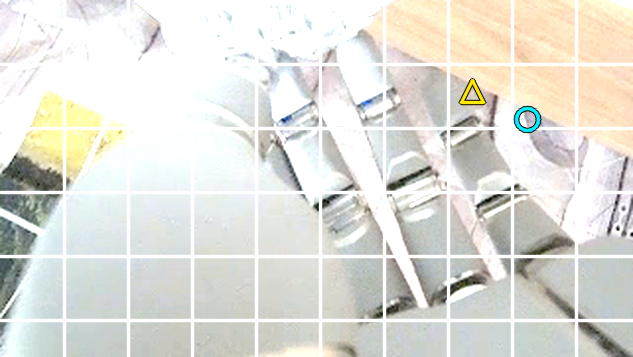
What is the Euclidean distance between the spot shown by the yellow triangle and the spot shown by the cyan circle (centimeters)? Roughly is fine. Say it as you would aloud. Six centimetres.
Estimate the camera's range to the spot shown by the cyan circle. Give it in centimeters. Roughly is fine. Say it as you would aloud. Forty-two centimetres.
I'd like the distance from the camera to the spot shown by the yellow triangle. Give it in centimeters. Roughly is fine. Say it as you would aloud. Forty-three centimetres.
